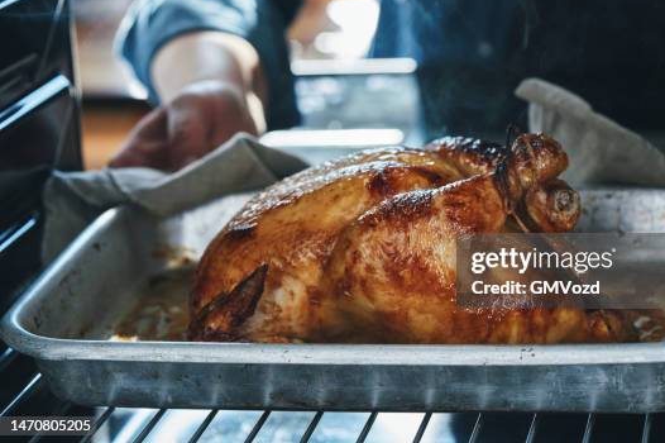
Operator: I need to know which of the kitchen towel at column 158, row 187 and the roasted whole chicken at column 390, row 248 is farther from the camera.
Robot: kitchen towel
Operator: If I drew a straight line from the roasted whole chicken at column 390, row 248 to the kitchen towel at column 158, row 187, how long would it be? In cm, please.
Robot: 24.2
